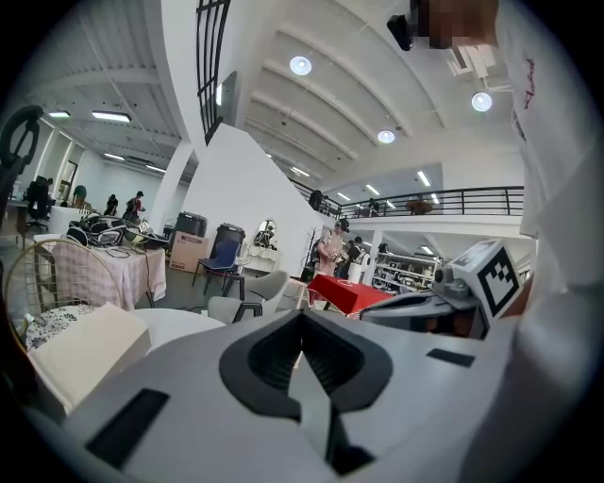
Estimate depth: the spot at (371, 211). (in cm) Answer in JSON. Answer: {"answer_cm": 557.4}
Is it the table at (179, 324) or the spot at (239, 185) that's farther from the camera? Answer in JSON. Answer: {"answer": "spot at (239, 185)"}
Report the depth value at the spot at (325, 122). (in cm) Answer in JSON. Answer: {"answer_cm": 481.8}
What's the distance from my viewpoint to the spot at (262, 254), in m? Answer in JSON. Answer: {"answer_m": 3.354}
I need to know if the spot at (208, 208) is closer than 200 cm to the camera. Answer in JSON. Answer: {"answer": false}
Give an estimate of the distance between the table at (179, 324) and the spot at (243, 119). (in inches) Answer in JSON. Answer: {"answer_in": 295.5}
